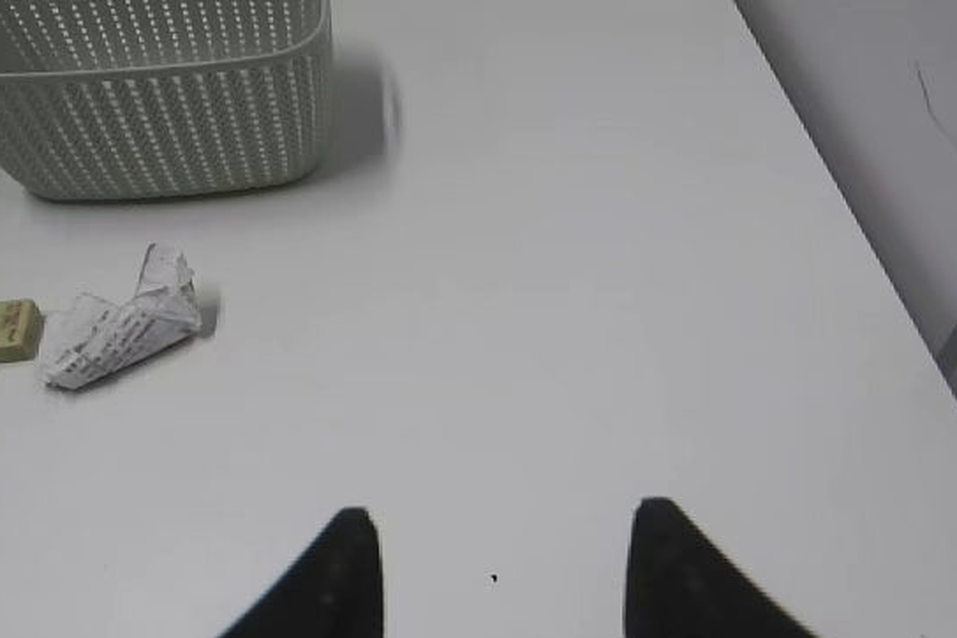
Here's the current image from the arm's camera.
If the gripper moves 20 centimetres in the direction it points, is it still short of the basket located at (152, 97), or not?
Yes

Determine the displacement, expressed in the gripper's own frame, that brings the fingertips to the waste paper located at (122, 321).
Left 17.8 centimetres / down 6.8 centimetres / forward 29.6 centimetres

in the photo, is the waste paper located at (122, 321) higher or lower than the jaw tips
Higher

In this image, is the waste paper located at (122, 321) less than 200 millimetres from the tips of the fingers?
No

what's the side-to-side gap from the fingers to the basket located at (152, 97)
Left 17.0 centimetres

